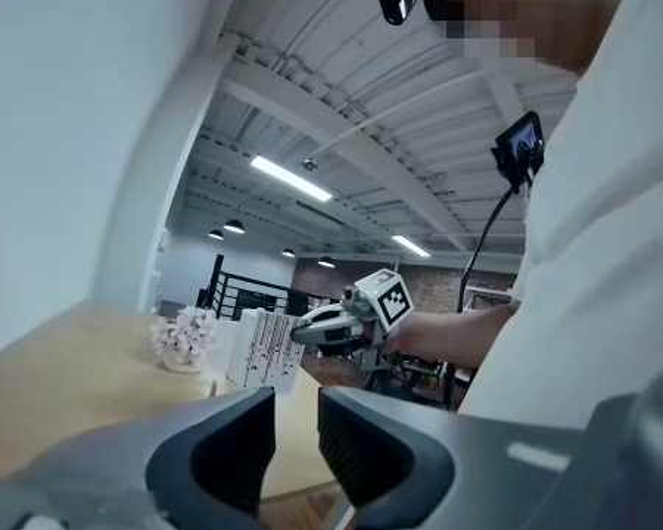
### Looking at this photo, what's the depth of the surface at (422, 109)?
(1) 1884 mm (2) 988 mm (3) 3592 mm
(1)

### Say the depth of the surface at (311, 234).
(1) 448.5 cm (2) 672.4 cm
(1)

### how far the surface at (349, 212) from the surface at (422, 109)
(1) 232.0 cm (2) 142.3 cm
(1)

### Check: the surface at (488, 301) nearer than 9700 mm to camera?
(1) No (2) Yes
(2)

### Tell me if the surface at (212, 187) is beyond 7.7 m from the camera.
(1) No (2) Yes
(1)

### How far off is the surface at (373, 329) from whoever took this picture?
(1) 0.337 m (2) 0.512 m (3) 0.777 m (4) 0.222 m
(1)

